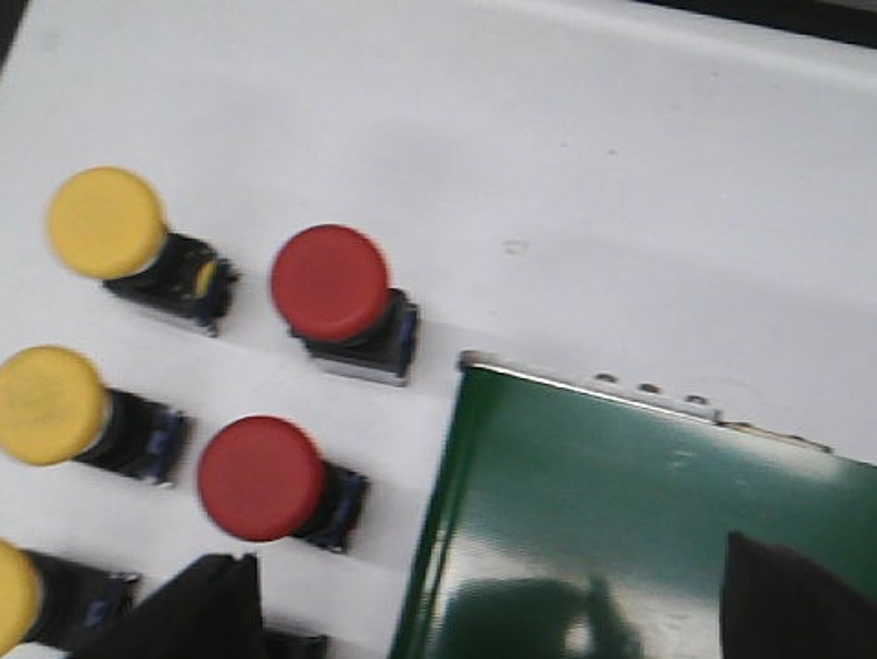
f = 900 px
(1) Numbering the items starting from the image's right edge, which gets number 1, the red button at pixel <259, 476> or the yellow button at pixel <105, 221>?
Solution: the red button
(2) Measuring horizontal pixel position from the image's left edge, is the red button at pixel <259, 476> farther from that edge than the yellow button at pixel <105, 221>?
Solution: yes
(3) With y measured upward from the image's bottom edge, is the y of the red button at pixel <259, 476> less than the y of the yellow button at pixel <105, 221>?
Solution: yes
